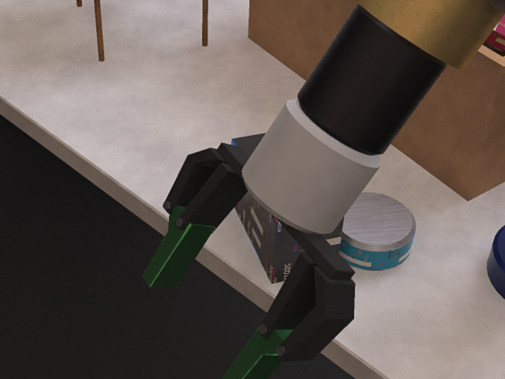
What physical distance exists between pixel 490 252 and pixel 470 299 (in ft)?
0.178

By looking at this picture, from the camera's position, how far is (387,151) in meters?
1.009

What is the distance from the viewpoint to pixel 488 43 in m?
1.003

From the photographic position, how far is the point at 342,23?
39.86 inches

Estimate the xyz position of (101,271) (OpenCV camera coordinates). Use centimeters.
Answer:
(-34.1, 18.4, 199.6)

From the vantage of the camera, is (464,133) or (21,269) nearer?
(464,133)

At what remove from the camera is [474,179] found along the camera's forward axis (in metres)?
0.930

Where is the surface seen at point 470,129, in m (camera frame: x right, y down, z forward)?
(0.223, -0.062, 0.905)

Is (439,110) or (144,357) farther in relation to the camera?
(144,357)

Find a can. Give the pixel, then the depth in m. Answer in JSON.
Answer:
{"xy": [377, 233], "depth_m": 0.853}

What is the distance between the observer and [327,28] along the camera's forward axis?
103.9cm

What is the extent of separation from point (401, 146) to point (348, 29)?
612 mm

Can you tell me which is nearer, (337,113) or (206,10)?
(337,113)

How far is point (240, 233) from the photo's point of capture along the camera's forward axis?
0.896m

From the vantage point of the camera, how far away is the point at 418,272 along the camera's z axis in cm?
86.4

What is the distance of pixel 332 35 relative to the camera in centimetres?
103.5

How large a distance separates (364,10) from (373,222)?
48.0 centimetres

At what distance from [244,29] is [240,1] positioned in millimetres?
77
